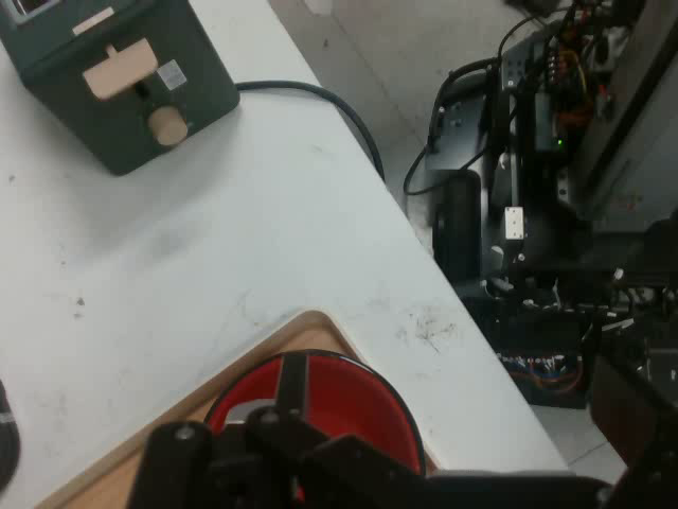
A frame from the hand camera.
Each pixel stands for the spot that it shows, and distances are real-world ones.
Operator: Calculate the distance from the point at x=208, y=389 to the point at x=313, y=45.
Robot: 91.1 centimetres.
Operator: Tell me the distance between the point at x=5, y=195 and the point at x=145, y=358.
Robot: 21.5 centimetres.
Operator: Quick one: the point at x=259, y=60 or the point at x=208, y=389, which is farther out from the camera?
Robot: The point at x=259, y=60.
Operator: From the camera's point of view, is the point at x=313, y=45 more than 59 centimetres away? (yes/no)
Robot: Yes.
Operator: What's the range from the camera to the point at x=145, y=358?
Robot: 52.8 centimetres.
